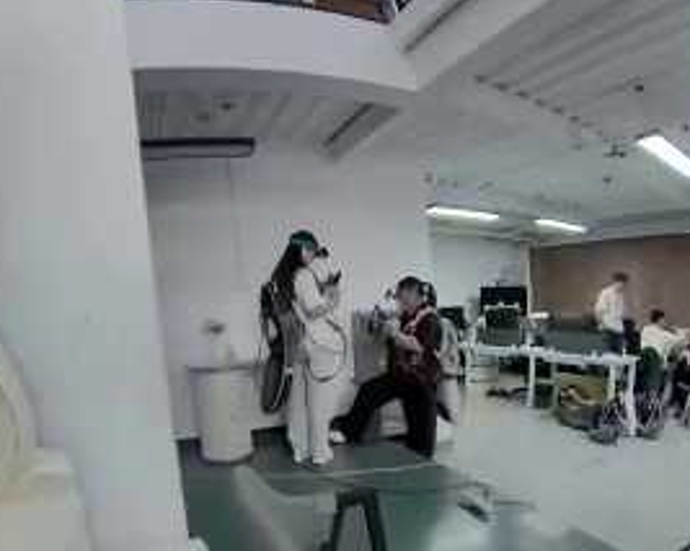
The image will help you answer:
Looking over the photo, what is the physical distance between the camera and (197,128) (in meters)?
3.038

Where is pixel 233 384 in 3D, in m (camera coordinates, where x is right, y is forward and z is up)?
(-0.749, 2.596, -0.732)

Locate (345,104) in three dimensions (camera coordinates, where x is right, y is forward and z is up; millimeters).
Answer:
(45, 3171, 1288)

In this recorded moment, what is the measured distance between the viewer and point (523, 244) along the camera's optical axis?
597.7 centimetres

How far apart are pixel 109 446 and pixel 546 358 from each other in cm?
545.1

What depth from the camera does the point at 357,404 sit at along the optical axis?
10.394 feet

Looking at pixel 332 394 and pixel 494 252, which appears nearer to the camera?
pixel 332 394

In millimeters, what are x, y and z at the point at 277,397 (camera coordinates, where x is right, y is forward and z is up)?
(-446, 2667, -836)

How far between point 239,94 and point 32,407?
2.846 metres

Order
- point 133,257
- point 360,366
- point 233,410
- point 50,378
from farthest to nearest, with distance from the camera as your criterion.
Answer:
point 360,366
point 233,410
point 133,257
point 50,378

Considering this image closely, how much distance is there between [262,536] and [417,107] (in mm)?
2954

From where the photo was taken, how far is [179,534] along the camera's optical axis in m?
0.332

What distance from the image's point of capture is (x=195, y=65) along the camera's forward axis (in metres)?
1.979

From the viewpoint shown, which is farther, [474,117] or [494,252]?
[494,252]

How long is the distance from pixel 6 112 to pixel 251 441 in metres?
2.989

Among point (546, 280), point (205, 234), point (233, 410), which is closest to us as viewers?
point (233, 410)

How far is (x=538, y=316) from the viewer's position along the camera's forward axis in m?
5.425

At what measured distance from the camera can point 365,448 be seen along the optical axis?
288.9cm

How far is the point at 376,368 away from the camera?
3540 mm

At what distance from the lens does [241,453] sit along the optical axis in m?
2.543

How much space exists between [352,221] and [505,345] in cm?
310.6

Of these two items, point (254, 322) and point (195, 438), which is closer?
point (195, 438)

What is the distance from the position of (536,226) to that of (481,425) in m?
2.910
